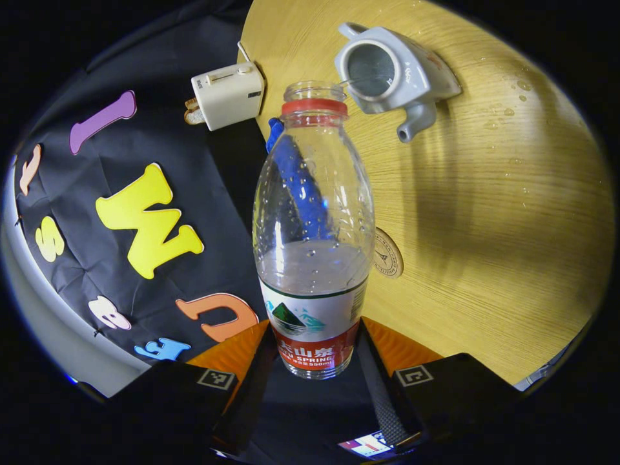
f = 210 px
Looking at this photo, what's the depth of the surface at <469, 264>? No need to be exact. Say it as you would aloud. one hundred seventy millimetres
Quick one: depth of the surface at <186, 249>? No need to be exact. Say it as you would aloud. five hundred eighty-one millimetres
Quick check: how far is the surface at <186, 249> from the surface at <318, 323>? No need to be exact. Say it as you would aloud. six hundred thirty-three millimetres
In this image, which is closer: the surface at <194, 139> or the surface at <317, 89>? the surface at <317, 89>
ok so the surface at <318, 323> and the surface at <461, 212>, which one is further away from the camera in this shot the surface at <461, 212>
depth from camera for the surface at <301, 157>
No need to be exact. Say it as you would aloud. eighty-four millimetres
